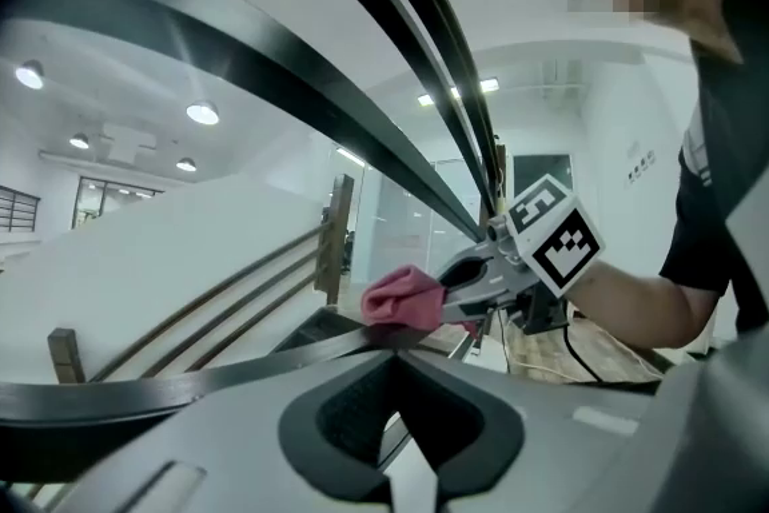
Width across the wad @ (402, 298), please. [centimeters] 8.3cm
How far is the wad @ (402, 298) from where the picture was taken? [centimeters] 20.2cm
